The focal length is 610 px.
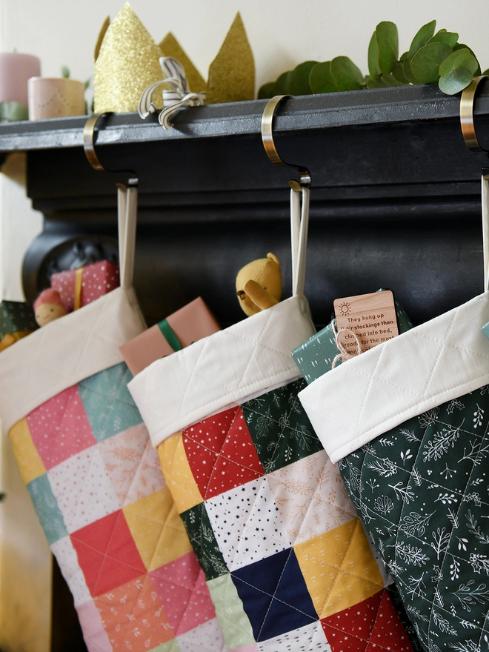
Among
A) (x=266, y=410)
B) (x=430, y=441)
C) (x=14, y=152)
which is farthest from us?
(x=14, y=152)

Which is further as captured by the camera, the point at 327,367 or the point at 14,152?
the point at 14,152

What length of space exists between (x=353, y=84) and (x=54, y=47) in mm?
618

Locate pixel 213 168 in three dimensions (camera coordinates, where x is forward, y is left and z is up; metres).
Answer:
(0.92, 0.05, 0.24)

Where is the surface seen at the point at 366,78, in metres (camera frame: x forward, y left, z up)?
(0.81, -0.16, 0.33)

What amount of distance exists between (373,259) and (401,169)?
126 mm

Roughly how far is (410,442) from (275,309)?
23 centimetres

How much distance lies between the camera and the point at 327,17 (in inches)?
35.7

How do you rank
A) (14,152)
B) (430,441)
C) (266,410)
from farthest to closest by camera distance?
(14,152) > (266,410) > (430,441)

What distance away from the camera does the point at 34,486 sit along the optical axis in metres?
0.92

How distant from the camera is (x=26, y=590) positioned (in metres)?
1.12

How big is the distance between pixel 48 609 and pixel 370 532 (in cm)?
70

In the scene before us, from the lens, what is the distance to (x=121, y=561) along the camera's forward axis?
2.85ft

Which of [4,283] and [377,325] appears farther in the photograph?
[4,283]

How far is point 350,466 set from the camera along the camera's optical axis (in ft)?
2.22

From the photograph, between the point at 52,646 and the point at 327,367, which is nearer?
the point at 327,367

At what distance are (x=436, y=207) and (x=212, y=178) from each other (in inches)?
13.1

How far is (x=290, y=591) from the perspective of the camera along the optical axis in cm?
73

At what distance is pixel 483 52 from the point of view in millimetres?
809

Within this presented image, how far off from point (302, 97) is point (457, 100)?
0.57 ft

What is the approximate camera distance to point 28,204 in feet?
3.70

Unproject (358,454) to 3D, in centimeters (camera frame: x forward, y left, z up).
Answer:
(67, -13, -14)

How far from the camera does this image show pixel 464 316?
2.04 ft
